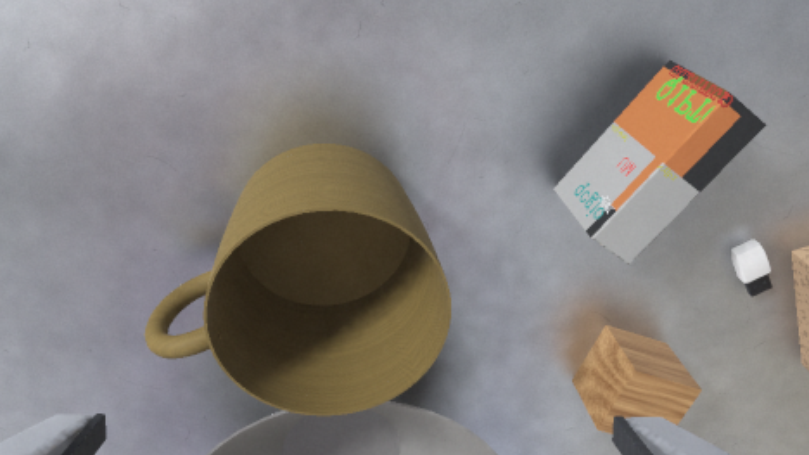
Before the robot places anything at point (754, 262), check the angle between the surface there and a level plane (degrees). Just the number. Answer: 2
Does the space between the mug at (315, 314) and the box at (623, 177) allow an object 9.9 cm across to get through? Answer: no
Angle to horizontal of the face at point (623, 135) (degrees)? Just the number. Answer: 90
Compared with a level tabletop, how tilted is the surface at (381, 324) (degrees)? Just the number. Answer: 85
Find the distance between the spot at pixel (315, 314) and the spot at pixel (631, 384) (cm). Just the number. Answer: 16.6
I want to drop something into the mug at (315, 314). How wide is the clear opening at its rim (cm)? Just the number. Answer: 9.6
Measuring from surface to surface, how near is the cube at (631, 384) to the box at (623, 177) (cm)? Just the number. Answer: 7.3
